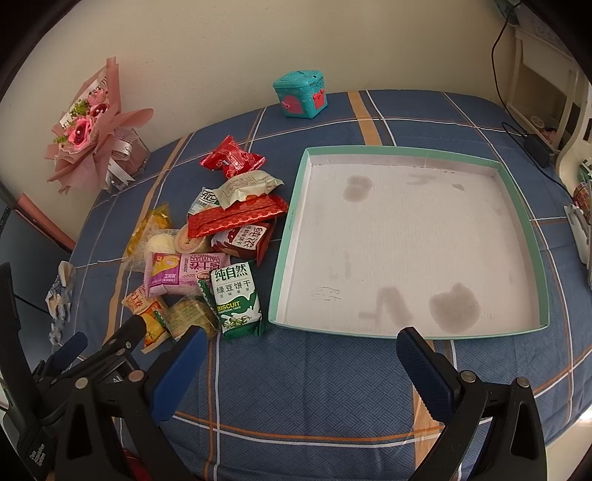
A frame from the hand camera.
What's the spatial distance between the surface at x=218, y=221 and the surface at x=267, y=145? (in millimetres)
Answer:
194 mm
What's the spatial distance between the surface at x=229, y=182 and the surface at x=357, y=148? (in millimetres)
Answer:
176 mm
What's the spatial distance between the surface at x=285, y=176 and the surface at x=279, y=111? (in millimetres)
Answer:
233 mm
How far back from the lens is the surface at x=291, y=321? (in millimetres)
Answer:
215 mm
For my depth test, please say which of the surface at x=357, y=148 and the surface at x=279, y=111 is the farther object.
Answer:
The surface at x=279, y=111
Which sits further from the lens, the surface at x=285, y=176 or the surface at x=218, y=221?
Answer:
The surface at x=285, y=176
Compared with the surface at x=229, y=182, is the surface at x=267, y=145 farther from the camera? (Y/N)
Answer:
Y
